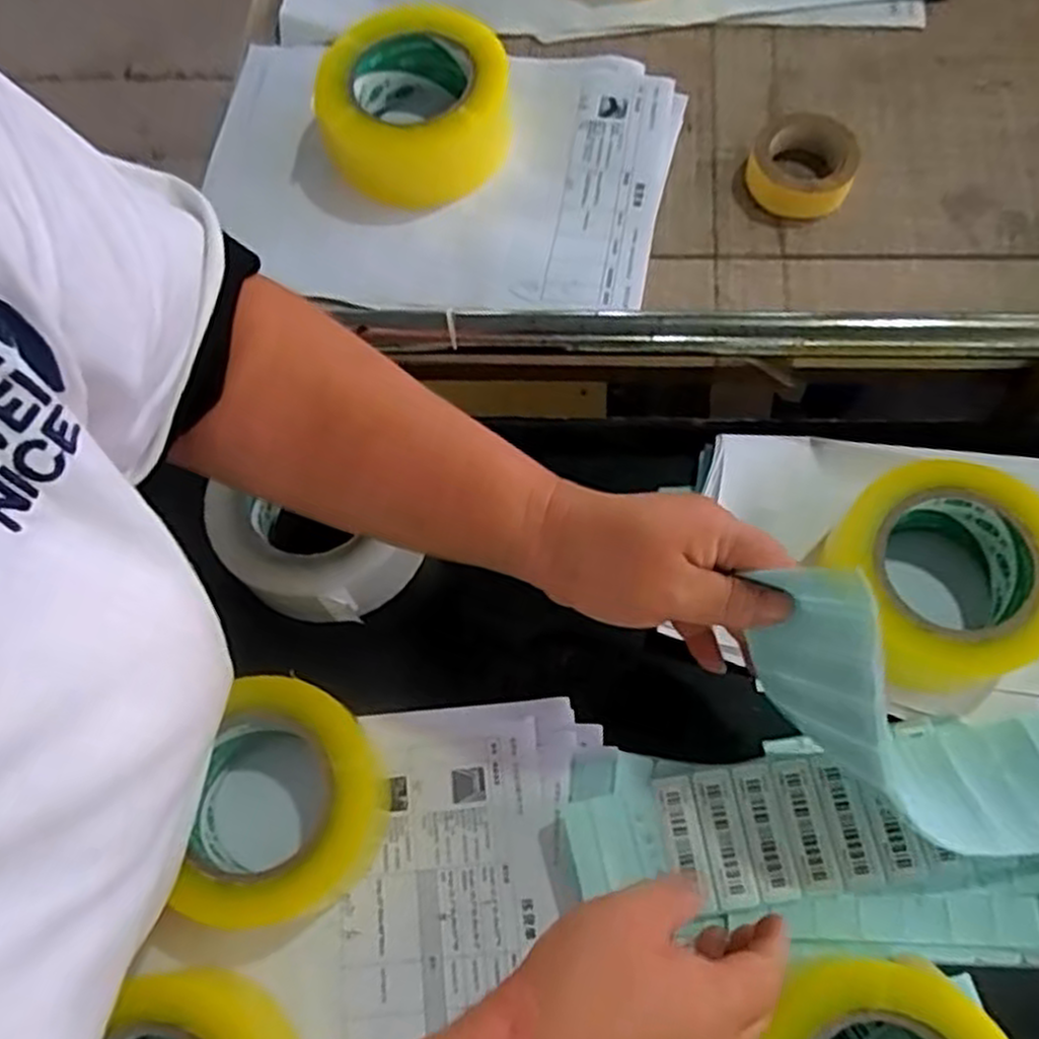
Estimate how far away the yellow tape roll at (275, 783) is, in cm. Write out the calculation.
Endpoints: (304, 681), (229, 933)
Real size ≈ 14.4 cm
Size in pixels = √((304 - 229)² + (933 - 681)²) = 263 px
Focal length ≈ 790 px
Depth = focal length × real size / size in pixels = 790 × 14.4 / 263 = 43.3 cm
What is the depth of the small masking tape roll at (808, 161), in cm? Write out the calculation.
Endpoints: (742, 167), (858, 167)
Real size ≈ 7.9 cm
Size in pixels = 858 - 742 = 116 px
Depth = focal length × real size / size in pixels = 790 × 7.9 / 116 = 53.8 cm
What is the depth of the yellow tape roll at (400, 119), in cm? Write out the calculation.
Endpoints: (411, 4), (411, 211)
Real size ≈ 14.2 cm
Size in pixels = 211 - 4 = 207 px
Depth = focal length × real size / size in pixels = 790 × 14.2 / 207 = 54.2 cm
